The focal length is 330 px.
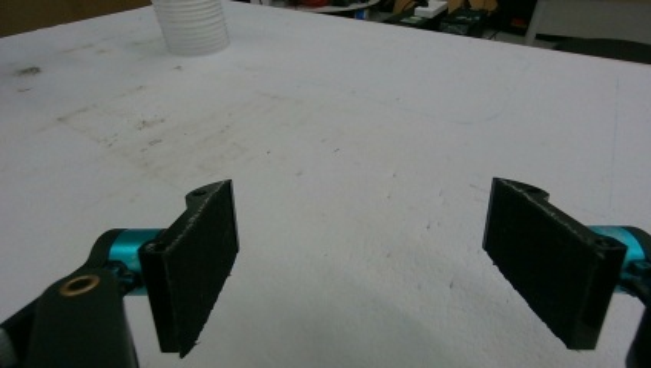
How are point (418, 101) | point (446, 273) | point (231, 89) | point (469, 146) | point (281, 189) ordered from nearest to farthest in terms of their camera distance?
point (446, 273) → point (281, 189) → point (469, 146) → point (418, 101) → point (231, 89)

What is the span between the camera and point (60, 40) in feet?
1.406

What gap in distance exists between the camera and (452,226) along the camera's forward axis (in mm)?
165

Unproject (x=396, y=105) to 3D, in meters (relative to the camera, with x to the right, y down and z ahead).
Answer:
(0.057, -0.062, 0.263)

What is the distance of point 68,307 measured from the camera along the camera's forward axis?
53 mm

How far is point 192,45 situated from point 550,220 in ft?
1.237

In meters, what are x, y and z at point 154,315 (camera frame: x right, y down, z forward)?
(-0.034, 0.026, 0.066)

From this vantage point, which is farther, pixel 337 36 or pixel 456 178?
pixel 337 36

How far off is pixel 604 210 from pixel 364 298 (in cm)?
13.5

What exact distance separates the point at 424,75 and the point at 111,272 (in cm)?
29.9

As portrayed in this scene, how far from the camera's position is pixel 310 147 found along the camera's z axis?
0.724 feet

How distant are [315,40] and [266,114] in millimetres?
181

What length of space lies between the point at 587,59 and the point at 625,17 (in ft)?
4.988

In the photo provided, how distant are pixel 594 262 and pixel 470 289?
0.266ft

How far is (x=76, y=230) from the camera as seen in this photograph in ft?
0.557

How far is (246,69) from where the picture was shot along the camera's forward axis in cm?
33.0

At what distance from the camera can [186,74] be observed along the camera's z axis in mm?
325

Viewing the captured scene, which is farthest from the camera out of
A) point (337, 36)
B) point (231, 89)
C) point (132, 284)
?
point (337, 36)

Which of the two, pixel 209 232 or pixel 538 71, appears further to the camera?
pixel 538 71

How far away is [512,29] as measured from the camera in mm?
2217

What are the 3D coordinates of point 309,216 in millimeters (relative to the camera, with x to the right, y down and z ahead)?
(-8, 17, 173)

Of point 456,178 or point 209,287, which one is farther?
point 456,178

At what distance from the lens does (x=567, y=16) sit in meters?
1.422
